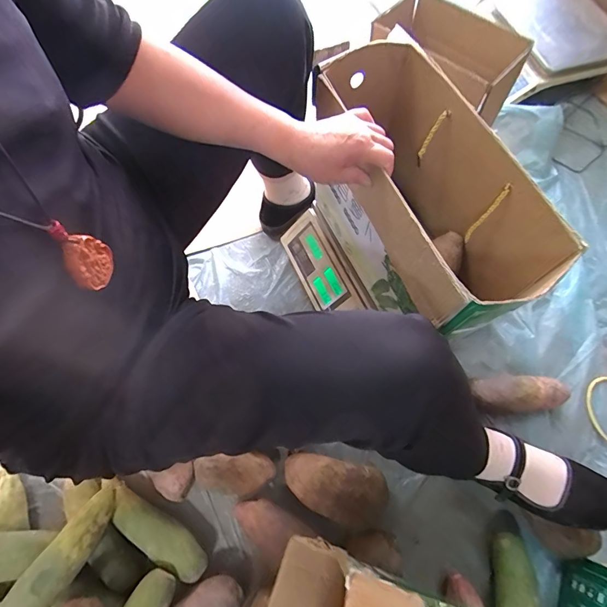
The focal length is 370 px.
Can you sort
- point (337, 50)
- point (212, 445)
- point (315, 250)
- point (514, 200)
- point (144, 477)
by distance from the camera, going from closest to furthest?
point (212, 445) → point (514, 200) → point (337, 50) → point (144, 477) → point (315, 250)

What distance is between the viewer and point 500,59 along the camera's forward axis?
0.716m

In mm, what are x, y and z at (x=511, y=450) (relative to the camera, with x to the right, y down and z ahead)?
(292, 208, 515)

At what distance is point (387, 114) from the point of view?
562 millimetres

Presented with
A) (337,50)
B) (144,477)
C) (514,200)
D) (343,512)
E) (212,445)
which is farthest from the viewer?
(144,477)

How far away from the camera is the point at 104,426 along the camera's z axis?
12.21 inches

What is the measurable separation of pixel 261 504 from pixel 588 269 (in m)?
0.789

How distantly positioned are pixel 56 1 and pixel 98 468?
382mm

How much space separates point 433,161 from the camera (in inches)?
21.44

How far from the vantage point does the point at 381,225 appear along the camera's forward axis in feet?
1.540

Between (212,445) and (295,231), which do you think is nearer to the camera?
(212,445)

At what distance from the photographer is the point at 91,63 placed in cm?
30.7

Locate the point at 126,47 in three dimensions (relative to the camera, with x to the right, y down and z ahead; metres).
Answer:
(-0.163, -0.235, 0.336)

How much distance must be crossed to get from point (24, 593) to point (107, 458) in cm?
32.8

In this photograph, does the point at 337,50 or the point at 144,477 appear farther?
the point at 144,477

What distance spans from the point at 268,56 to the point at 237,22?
0.146ft

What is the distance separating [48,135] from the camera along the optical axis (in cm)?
22.2

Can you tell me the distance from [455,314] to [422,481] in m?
0.386

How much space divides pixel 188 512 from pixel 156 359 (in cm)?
41.2

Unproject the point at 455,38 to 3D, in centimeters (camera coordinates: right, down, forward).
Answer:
(32.2, -56.1, 77.2)

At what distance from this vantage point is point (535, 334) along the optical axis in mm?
692

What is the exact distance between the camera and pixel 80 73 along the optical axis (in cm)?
29.5

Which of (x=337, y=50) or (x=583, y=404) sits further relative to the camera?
(x=583, y=404)
